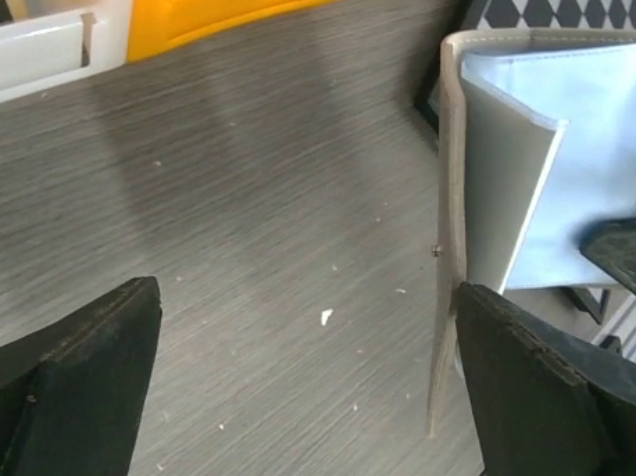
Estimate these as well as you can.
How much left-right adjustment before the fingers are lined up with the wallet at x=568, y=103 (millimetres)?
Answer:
Right: 83 mm.
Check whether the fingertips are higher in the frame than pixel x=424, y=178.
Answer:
No.
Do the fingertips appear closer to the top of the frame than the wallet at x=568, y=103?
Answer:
No.
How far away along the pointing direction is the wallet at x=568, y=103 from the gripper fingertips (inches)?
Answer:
~2.6 in.
